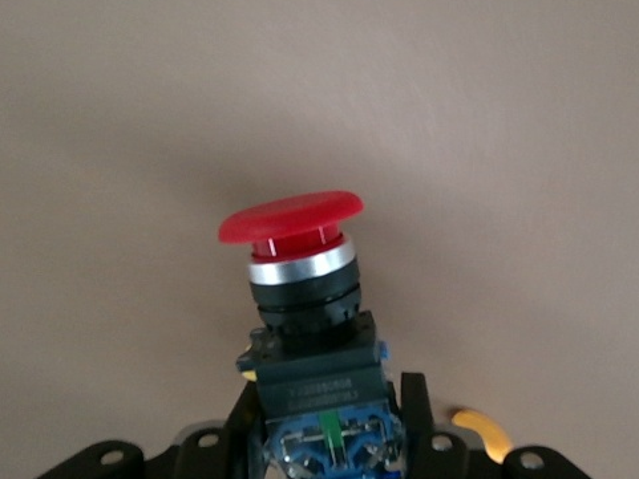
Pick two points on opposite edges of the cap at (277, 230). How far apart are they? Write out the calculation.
Real size ≈ 3.7 cm
Edge pixels: (224, 241), (348, 217)
Size in the image = √((348 - 224)² + (241 - 217)²) = 126 px
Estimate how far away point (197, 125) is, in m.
0.280
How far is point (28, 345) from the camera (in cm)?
29.7
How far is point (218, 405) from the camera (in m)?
0.311
